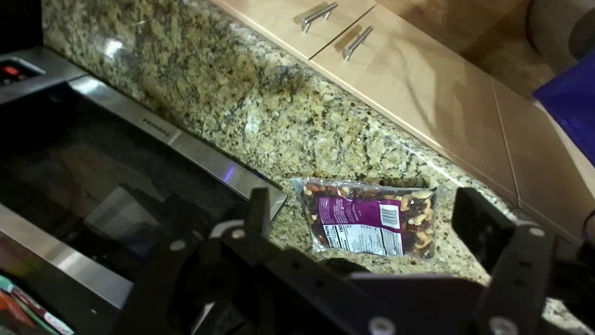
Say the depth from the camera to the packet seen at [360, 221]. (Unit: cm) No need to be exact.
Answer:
Maybe 49cm.
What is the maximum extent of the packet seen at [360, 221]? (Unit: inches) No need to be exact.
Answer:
I make the packet seen at [360, 221] about 7in.
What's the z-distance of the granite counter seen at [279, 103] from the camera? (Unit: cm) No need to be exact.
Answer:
48cm or so.
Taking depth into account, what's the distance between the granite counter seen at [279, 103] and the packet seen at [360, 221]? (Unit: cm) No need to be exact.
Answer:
I'd say 21cm.
